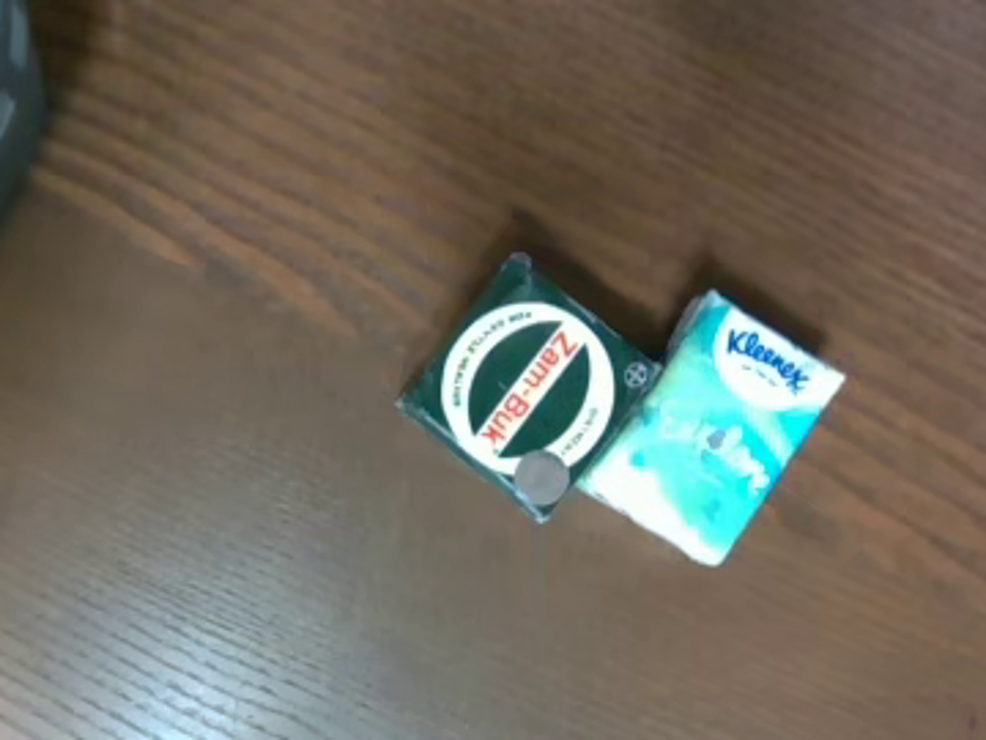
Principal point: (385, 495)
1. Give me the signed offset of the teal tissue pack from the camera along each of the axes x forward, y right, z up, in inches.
11.0, 3.7, 0.3
